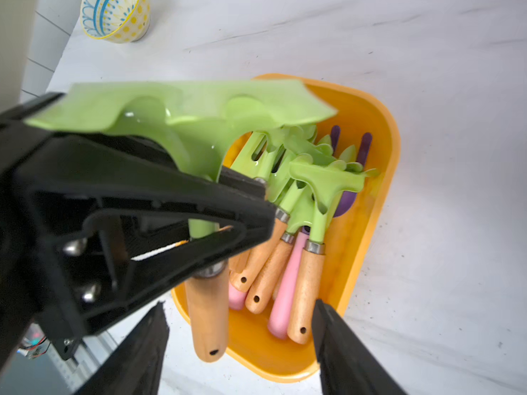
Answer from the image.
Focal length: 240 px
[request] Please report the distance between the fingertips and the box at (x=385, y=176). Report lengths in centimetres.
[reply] roughly 16.0 cm
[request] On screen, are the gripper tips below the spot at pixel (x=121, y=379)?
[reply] no
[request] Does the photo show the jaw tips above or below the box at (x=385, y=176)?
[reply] below
